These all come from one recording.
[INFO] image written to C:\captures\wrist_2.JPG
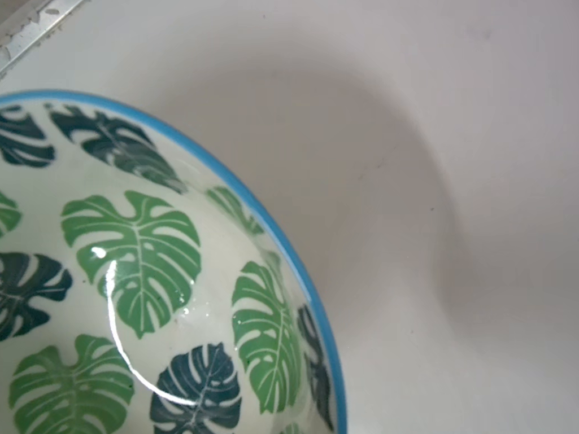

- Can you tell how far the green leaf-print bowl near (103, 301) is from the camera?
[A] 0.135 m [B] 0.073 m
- A
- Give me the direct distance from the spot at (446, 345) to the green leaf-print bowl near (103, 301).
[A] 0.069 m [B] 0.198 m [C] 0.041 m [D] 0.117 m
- D
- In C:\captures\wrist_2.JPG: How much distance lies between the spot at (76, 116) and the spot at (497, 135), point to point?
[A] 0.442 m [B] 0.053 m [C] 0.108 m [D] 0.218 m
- C
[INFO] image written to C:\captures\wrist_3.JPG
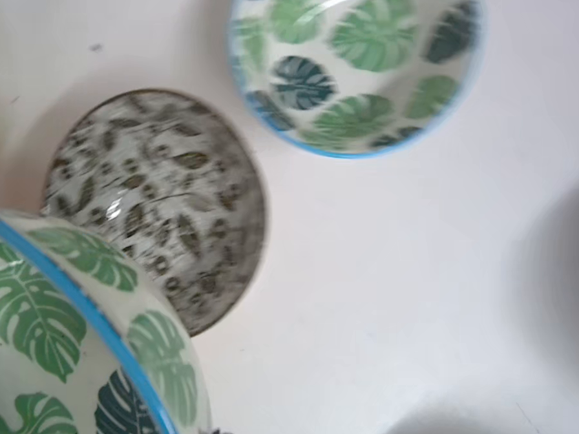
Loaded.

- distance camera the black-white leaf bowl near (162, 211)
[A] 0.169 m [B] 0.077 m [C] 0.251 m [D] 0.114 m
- C
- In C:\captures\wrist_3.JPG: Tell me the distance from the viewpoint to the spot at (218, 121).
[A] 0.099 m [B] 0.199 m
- B
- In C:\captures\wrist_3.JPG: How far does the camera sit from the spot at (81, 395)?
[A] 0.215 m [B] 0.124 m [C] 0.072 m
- B
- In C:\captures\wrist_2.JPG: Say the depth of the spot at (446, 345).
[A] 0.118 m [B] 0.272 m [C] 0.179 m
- A
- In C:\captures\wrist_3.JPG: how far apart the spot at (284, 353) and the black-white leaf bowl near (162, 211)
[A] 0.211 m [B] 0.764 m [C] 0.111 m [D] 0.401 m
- C
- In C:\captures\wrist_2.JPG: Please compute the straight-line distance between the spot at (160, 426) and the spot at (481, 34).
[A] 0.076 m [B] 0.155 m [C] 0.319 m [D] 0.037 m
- B
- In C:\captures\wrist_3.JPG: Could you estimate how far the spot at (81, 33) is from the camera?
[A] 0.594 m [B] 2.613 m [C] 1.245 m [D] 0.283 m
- D
